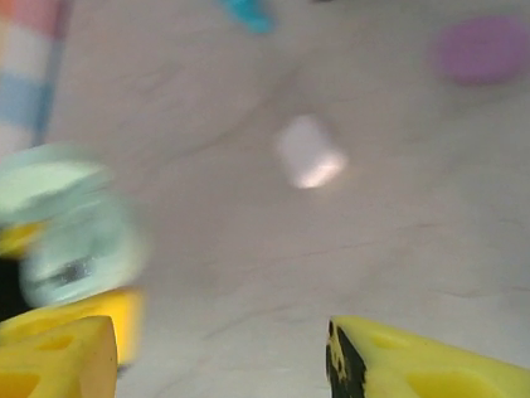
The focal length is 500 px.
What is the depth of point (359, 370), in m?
0.072
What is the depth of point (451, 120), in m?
0.343
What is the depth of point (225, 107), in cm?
51.0
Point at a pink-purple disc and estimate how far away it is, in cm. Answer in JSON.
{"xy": [490, 49], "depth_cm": 31.1}
